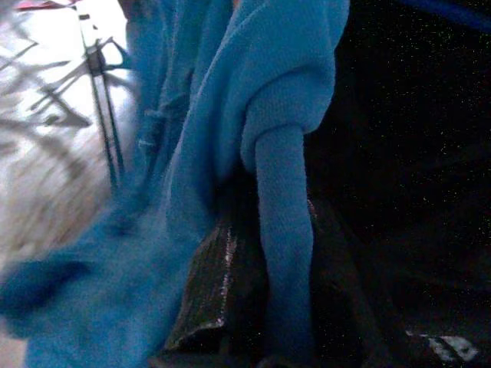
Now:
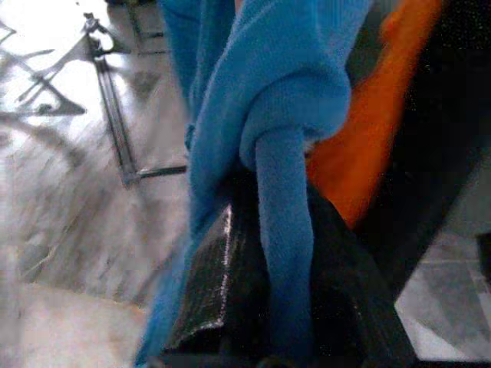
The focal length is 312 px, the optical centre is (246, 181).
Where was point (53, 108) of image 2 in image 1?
[60, 119]
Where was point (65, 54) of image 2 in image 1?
[74, 69]
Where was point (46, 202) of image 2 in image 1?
[41, 212]
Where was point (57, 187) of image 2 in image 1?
[54, 198]
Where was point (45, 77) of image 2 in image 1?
[53, 90]
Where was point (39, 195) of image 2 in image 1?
[35, 204]
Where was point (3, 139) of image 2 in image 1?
[11, 146]
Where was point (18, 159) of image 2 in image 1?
[20, 167]
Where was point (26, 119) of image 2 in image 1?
[34, 129]
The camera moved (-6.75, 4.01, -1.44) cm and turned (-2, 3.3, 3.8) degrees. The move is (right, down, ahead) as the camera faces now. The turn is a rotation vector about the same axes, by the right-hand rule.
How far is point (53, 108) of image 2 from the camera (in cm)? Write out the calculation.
Same point in image 1: (60, 119)
Lens distortion: small
Without the rotation = (60, 119) rotated by (2, -3.3, -3.8) degrees = (29, 119)
Parallax in x = 29 - 53 = -24 px
Pixels from centre = 29 - 246 = -217 px
Depth = (focal length * move right - pixels from centre * move ahead) / parallax = (312 * (-6.75) - (-217) * (-1.44)) / (-24) = (-2106 - 312.48) / (-24) = -2418.48 / (-24) = 100.8 cm
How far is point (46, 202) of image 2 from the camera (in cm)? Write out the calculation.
Same point in image 1: (41, 212)
Lens distortion: small
Without the rotation = (41, 212) rotated by (2, -3.3, -3.8) degrees = (17, 217)
Parallax in x = 17 - 46 = -29 px
Pixels from centre = 17 - 246 = -229 px
Depth = (focal length * move right - pixels from centre * move ahead) / parallax = (312 * (-6.75) - (-229) * (-1.44)) / (-29) = (-2106 - 329.76) / (-29) = -2435.76 / (-29) = 84.0 cm
